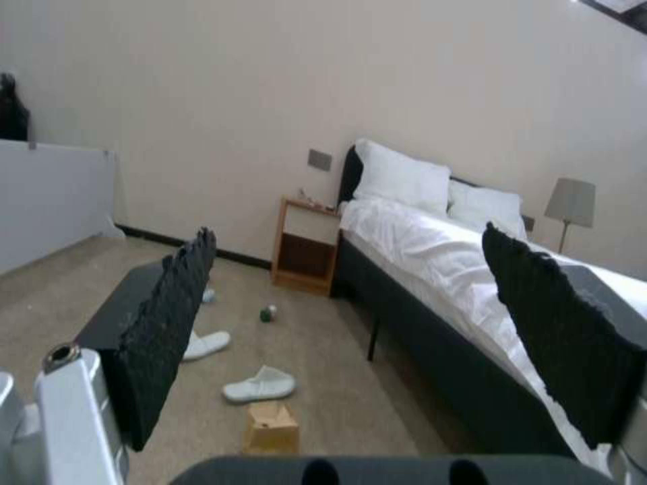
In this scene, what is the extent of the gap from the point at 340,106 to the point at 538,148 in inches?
69.73

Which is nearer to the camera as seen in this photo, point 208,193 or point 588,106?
point 208,193

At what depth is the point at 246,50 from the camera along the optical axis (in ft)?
7.443

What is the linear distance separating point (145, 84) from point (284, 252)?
49.19 inches

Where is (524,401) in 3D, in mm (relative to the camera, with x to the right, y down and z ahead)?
(463, 276, 750)

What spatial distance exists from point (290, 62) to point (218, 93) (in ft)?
1.734

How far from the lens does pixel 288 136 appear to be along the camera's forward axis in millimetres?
2411

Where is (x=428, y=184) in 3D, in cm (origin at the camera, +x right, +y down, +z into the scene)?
(76.5, -31.7, 238.3)

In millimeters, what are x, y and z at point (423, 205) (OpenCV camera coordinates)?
(704, -194, 2313)

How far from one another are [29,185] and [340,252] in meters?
1.636

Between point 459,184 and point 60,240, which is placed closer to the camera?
point 60,240

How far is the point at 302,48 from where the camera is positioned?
2331 millimetres

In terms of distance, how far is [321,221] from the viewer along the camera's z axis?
2202 millimetres

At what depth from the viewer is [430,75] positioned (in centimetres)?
251.9

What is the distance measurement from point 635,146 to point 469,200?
1.796 meters

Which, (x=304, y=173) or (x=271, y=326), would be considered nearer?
(x=271, y=326)

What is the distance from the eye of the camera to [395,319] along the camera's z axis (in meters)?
1.438

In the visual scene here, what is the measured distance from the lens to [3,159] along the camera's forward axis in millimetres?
1226

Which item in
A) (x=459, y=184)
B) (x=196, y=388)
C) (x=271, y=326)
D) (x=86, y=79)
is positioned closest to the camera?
(x=196, y=388)

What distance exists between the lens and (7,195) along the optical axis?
4.151ft

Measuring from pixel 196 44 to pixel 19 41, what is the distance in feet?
3.353

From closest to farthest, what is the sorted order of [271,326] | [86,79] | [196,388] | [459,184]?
1. [196,388]
2. [271,326]
3. [86,79]
4. [459,184]

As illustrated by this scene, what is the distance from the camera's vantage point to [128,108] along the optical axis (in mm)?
2173
